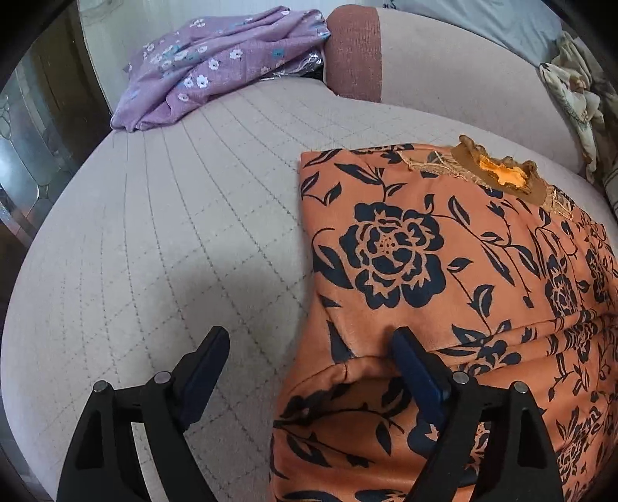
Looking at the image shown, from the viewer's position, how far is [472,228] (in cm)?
14.7

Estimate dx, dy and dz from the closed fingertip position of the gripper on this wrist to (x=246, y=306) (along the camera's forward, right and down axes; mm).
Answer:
(8, -37, -9)

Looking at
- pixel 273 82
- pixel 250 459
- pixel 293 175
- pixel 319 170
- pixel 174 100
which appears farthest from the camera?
pixel 273 82

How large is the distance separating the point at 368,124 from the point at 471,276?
238 mm

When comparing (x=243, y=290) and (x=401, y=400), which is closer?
(x=401, y=400)

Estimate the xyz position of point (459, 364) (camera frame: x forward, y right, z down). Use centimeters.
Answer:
(9.9, 8.1, 5.4)

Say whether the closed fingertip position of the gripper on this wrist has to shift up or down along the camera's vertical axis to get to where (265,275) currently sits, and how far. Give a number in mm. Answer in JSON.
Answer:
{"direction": "up", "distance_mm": 27}

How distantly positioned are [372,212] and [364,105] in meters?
0.274

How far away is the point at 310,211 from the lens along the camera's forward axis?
158mm

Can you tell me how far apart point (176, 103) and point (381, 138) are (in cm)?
32.1

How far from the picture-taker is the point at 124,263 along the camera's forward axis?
158mm

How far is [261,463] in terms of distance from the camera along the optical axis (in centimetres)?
9.0

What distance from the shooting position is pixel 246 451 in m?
0.093

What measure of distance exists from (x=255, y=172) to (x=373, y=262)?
14.2 cm

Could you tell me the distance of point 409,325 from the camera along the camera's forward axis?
0.111 meters

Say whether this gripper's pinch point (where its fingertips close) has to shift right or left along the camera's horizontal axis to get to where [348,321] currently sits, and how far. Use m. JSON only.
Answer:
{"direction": "right", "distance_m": 0.020}

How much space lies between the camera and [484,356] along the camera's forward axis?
98 millimetres

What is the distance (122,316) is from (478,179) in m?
0.340

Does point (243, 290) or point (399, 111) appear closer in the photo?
point (243, 290)

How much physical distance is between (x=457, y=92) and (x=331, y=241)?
419 mm

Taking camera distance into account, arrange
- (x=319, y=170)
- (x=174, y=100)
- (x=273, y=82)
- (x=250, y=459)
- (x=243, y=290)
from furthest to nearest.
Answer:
1. (x=273, y=82)
2. (x=174, y=100)
3. (x=319, y=170)
4. (x=243, y=290)
5. (x=250, y=459)

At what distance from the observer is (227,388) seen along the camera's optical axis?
0.112 meters

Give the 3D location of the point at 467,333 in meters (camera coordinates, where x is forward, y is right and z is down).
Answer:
(0.106, 0.089, 0.039)

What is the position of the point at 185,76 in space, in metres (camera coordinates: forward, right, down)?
(0.270, -0.211, -0.321)

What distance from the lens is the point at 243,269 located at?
0.500 ft

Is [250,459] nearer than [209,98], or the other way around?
[250,459]

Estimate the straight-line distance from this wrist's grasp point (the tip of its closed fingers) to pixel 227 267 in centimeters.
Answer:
6.7
